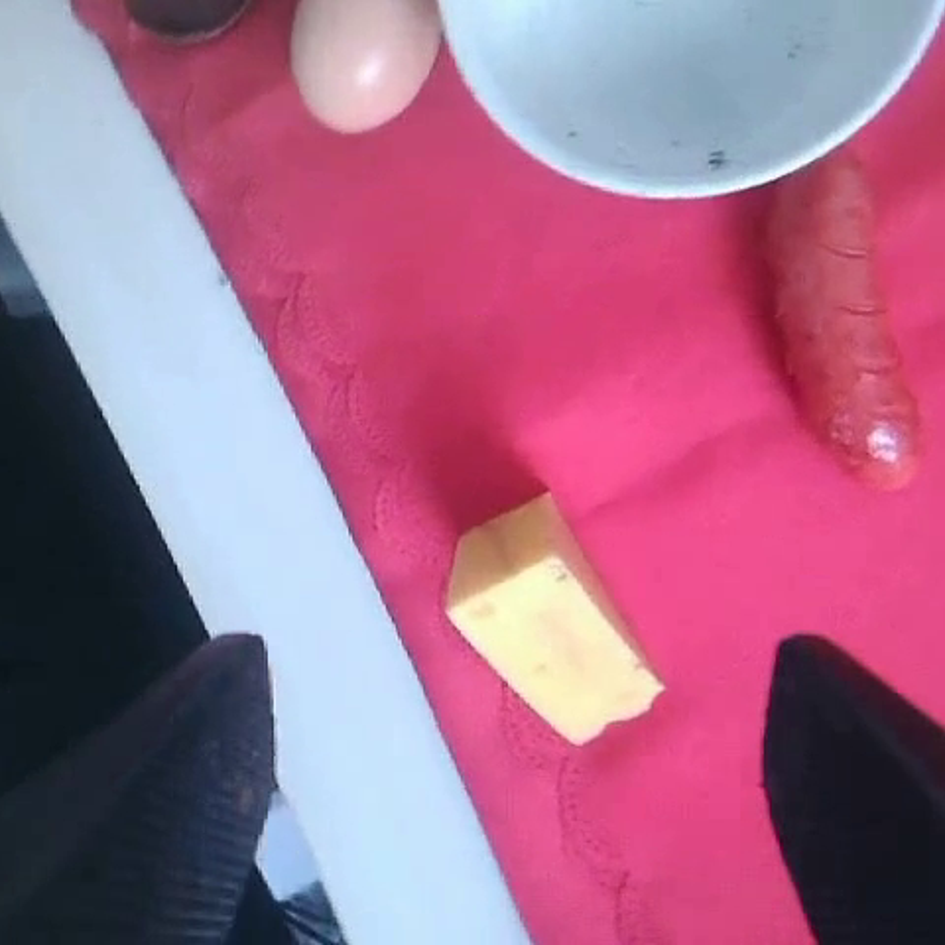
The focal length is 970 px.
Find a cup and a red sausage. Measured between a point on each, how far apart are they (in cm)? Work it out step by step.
Cup: pixel (640, 97), depth ~ 29.2 cm
Red sausage: pixel (859, 404), depth ~ 25.9 cm
Difference across the image ~ 10.7 cm
Depth difference = 29.2 - 25.9 = 3.3 cm
Distance = sqrt(difference across the image**2 + depth difference**2) = sqrt(10.7**2 + 3.3**2) = 11.2 cm
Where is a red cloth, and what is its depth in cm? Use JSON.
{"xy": [487, 329], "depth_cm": 30.3}
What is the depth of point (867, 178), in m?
0.28
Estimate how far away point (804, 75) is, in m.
0.28
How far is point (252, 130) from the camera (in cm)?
32.1
